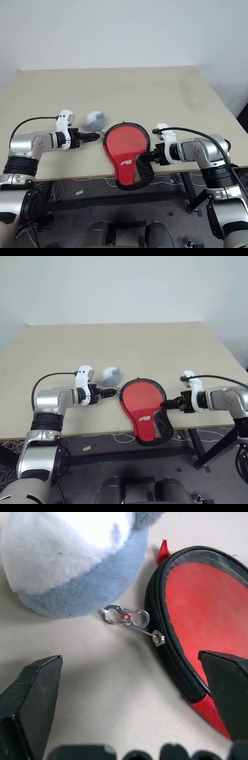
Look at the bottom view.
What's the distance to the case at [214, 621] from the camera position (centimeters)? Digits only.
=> 17.9
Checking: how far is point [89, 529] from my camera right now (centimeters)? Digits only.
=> 7.7
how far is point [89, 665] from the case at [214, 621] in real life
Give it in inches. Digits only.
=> 4.6
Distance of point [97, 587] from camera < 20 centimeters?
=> Yes.
